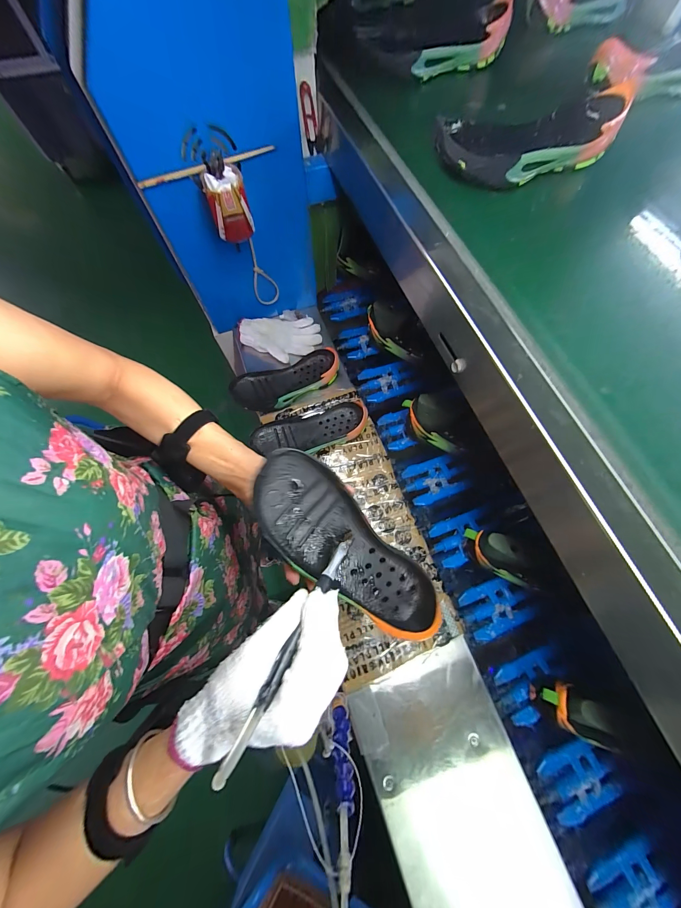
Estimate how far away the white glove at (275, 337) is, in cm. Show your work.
Endpoints: (239, 339), (322, 339)
Actual span ≈ 21.3 cm
Span in the image = 322 − 239 = 83 px
Focal length ≈ 300 px
Depth = focal length × actual span ÷ span in the image = 300 × 21.3 ÷ 83 = 77.0 cm
